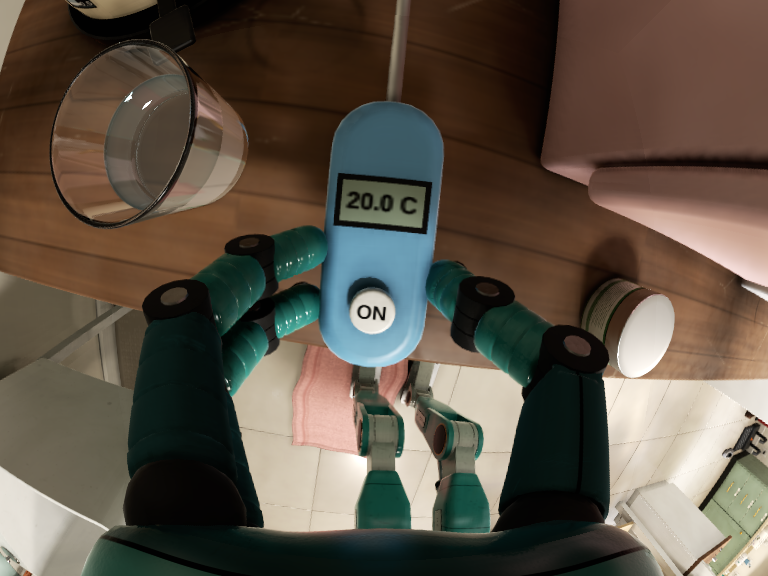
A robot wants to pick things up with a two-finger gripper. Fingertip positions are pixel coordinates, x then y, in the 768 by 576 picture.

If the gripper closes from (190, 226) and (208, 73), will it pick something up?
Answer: Yes

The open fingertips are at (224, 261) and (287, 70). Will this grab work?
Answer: No

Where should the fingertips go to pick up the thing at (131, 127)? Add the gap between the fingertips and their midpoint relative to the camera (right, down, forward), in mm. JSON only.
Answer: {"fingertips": [[163, 222], [210, 75]], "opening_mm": 90, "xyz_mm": [-114, -80, 164]}

